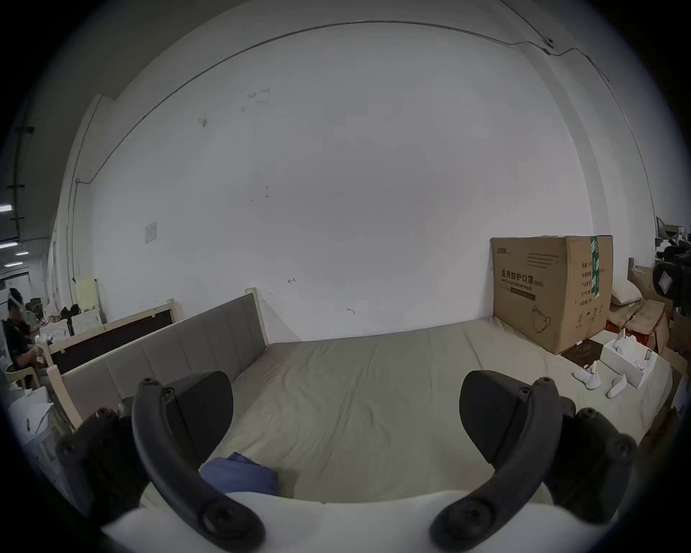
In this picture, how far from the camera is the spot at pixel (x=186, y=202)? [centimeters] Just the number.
120.4
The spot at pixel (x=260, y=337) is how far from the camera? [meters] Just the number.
1.165
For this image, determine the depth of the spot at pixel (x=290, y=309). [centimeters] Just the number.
123.7
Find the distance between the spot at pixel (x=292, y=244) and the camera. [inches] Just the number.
46.5
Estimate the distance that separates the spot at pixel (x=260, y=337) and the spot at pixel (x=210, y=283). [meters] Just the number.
0.561
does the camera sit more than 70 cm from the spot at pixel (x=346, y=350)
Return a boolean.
true
